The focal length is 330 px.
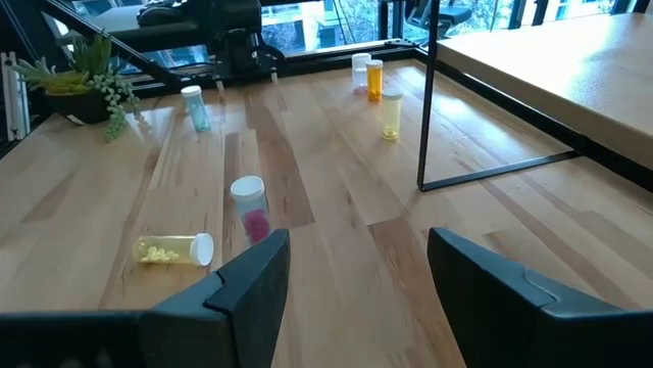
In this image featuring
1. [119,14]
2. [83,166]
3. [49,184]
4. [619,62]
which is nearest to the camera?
[619,62]

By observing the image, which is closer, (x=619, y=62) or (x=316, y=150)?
(x=619, y=62)

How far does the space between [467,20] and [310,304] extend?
152.68 inches

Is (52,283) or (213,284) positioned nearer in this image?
(213,284)

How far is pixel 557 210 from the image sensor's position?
308 mm

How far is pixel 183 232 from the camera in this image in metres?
0.318

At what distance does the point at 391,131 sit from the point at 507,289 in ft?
1.256

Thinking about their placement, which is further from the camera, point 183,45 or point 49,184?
point 183,45

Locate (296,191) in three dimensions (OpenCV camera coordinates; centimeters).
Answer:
(-4.0, 0.9, 36.0)

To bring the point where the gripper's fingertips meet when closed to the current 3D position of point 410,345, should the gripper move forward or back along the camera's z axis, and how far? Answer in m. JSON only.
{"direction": "forward", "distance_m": 0.106}

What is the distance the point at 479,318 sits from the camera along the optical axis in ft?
0.255

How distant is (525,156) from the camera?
383mm

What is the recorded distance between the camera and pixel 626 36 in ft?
0.804

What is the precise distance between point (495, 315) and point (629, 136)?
4.62 inches

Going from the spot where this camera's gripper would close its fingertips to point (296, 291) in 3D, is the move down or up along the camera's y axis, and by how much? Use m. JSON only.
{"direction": "down", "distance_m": 0.065}

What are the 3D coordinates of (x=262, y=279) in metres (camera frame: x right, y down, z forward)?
(-0.016, 0.021, 0.074)

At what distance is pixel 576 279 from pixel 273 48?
62.7 centimetres

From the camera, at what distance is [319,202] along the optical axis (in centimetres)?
34.1

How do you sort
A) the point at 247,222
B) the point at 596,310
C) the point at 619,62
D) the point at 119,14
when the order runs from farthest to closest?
the point at 119,14
the point at 247,222
the point at 619,62
the point at 596,310

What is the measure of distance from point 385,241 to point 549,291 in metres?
0.227

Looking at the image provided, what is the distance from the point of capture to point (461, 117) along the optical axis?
0.478 m

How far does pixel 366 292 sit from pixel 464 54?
0.611 ft

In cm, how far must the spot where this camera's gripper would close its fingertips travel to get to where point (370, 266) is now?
16.9

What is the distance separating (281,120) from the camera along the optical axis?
0.510 metres

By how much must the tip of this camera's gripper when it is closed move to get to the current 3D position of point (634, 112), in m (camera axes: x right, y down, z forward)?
(0.122, -0.050, 0.035)

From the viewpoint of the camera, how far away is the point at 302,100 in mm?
570

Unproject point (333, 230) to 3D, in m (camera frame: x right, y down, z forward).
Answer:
(0.000, 0.043, 0.307)
